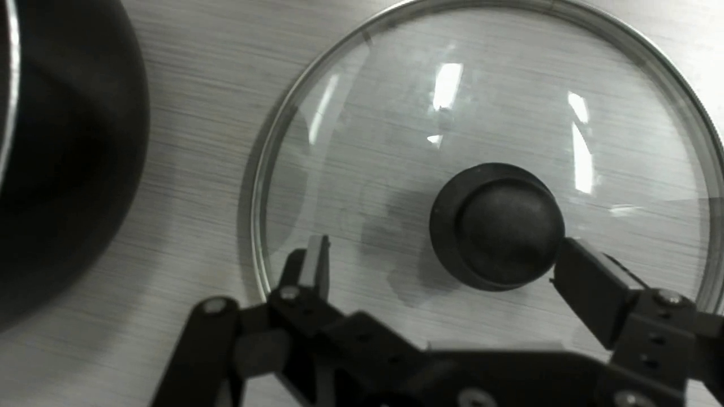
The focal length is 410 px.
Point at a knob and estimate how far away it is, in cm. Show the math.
Location: (506, 232)
Opposite edges: (437, 256), (554, 197)
Size in the image = √((554 - 437)² + (256 - 197)²) = 131 px
True size ≈ 5.7 cm
Depth = focal length · true size / size in the image = 410 · 5.7 / 131 = 17.8 cm
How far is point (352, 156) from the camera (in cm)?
23.5
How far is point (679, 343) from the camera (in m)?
0.090
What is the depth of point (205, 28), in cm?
23.8
